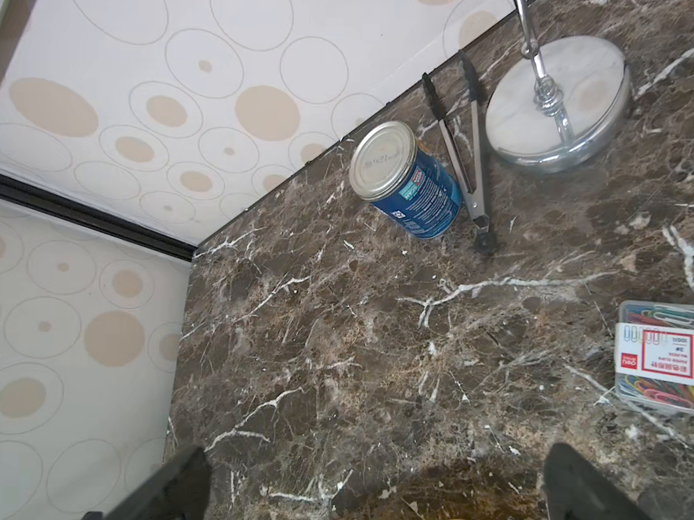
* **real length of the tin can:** 133 millimetres.
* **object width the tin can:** 76 millimetres.
